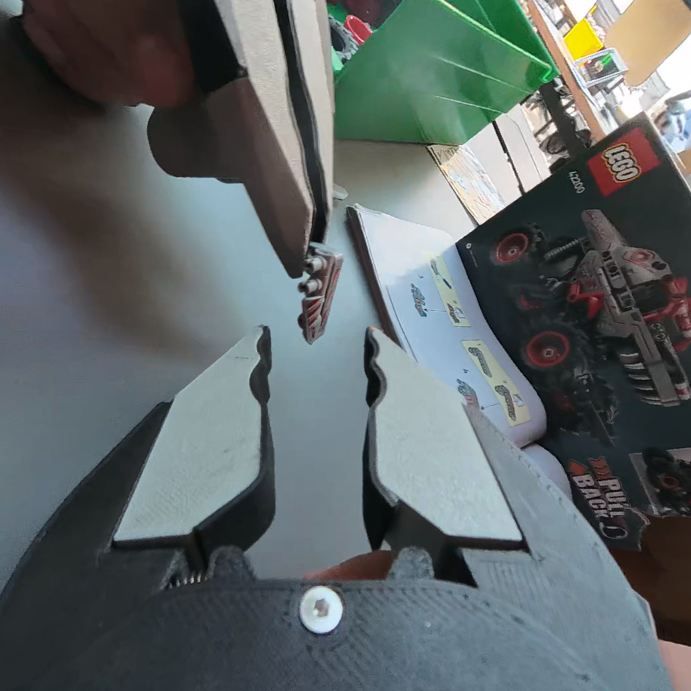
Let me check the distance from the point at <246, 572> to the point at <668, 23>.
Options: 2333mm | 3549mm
2333mm
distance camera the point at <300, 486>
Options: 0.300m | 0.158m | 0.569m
0.158m
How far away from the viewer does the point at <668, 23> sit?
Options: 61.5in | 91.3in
61.5in
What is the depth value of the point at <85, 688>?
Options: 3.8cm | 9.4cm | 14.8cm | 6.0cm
3.8cm
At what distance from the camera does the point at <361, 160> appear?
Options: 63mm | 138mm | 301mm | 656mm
301mm
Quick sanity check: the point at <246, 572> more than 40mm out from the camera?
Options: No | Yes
Yes
